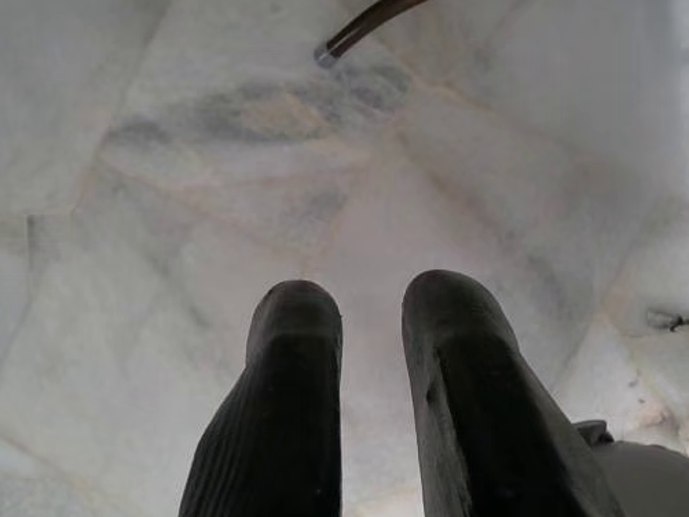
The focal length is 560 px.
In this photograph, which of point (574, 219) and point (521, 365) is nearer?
point (521, 365)

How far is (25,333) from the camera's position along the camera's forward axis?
0.710m

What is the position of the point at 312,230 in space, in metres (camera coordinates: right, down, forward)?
(-0.037, -0.033, 0.653)

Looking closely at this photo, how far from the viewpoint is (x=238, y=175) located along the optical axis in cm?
67.1

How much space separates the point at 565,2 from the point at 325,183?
0.328 metres

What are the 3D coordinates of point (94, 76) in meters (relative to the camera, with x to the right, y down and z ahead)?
(-0.329, -0.239, 0.735)

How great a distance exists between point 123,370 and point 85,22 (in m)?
0.467

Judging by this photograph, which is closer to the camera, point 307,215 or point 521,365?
point 521,365

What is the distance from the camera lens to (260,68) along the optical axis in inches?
26.52

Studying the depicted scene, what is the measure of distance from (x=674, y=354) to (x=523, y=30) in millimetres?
387

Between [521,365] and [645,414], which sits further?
[645,414]

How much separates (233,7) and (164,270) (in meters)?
0.330

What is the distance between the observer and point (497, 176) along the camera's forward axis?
62.6cm

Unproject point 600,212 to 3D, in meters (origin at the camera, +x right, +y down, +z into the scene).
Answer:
(0.276, -0.050, 0.612)

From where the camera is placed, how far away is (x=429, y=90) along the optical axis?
640 mm

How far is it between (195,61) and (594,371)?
0.590 metres

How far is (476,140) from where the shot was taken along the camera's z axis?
2.068 ft

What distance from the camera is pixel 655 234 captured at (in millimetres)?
605

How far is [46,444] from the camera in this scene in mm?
693

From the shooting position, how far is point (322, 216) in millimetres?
652

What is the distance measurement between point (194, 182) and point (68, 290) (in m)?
0.218
